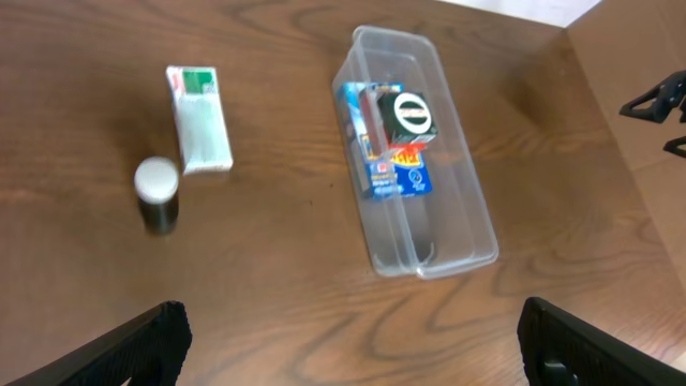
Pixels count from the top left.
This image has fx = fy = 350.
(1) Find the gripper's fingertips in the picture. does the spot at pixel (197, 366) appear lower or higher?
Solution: In the picture, the spot at pixel (197, 366) appears lower than the gripper's fingertips.
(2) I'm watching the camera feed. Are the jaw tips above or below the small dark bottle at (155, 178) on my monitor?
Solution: The jaw tips appear below the small dark bottle at (155, 178) in the photo.
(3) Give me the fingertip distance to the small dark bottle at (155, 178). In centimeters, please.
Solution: The fingertips are 22.9 centimeters from the small dark bottle at (155, 178).
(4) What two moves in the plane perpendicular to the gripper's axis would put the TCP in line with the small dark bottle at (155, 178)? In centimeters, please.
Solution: To line the gripper up with the small dark bottle at (155, 178) in its own frame, it should move 14.6 centimeters left and 3.5 centimeters down.
